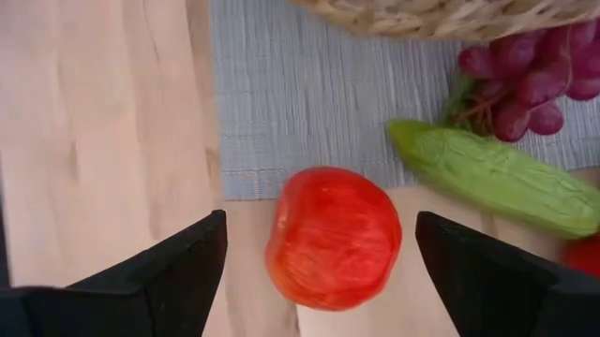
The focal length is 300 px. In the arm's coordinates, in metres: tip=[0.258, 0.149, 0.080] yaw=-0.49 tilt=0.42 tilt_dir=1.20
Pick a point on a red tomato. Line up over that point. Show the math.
Red tomato: pixel (334, 238)
Where the gripper would land: (324, 215)
Offset right in the picture ≈ 0.004 m
Offset up in the picture ≈ -0.010 m
Picture right, in the arm's axes = (cos(yaw), sin(yaw)) = (cos(-0.49), sin(-0.49)) = (0.882, -0.471)
Picture up, in the arm's axes = (-sin(yaw), cos(yaw)) = (0.471, 0.882)
Move = offset right × picture right + offset up × picture up = 0.004 × (0.882, -0.471) + (-0.010) × (0.471, 0.882) = (-0.001, -0.011) m
New position = tip + move = (0.258, 0.149) + (-0.001, -0.011) = (0.257, 0.138) m
Length of the move = √((-0.001)² + (-0.011)²) = 0.011 m
Lined up before moving (within 0.02 m)? 0.011 < 0.02, so yes
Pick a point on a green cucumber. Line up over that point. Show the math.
Green cucumber: pixel (496, 183)
Where the gripper would land: (324, 215)
Offset right in the picture ≈ 0.095 m
Offset up in the picture ≈ 0.015 m
Picture right, in the arm's axes = (cos(yaw), sin(yaw)) = (cos(-0.49), sin(-0.49)) = (0.882, -0.471)
Picture up, in the arm's axes = (-sin(yaw), cos(yaw)) = (0.471, 0.882)
Move = offset right × picture right + offset up × picture up = 0.095 × (0.882, -0.471) + 0.015 × (0.471, 0.882) = (0.091, -0.032) m
New position = tip + move = (0.258, 0.149) + (0.091, -0.032) = (0.349, 0.117) m
Length of the move = √(0.091² + (-0.032)²) = 0.096 m
Lined up before moving (within 0.02 m)? 0.096 ≥ 0.02, so no
